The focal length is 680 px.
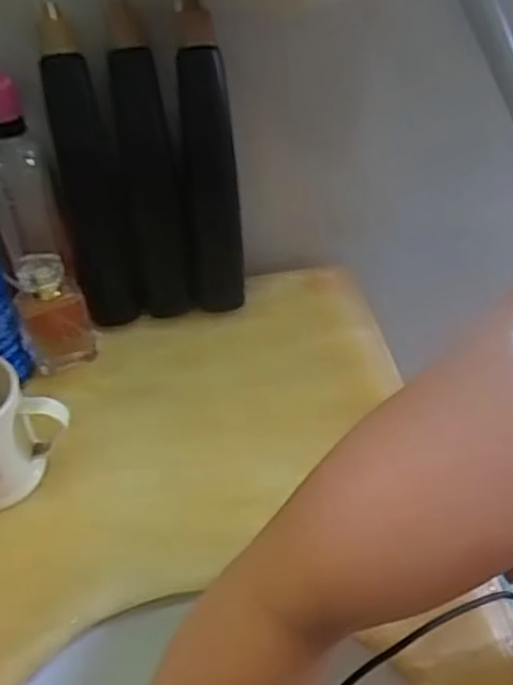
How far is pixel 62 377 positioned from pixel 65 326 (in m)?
0.045

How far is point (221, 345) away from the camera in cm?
62.5

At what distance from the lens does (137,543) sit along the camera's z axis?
0.501 metres

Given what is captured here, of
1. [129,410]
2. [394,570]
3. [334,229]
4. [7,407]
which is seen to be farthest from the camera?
[334,229]

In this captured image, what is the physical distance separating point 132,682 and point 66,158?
409 mm

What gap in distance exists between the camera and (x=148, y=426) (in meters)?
0.573

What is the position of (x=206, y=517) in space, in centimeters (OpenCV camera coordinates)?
(-3.8, 13.2, 51.1)

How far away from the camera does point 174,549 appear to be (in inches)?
19.59

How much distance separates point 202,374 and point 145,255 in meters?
0.141

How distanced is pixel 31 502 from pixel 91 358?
14.8cm

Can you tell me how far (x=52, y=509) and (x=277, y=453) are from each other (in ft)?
0.588

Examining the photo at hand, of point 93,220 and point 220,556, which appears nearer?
point 220,556

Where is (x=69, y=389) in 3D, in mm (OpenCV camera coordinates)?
(-161, 40, 592)

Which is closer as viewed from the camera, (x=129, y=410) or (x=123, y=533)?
(x=123, y=533)

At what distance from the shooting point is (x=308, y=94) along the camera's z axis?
0.560 meters

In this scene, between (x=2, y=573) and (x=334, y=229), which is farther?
(x=334, y=229)

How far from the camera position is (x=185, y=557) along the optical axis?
0.492 m

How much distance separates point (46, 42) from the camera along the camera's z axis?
0.524 m

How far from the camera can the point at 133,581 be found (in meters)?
0.481

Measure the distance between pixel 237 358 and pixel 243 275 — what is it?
128 mm

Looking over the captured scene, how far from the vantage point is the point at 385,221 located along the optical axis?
68.4 cm

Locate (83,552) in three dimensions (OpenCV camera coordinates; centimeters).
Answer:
(-12.7, 15.4, 49.9)

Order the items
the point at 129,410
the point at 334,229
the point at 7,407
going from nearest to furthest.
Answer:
the point at 7,407 < the point at 129,410 < the point at 334,229
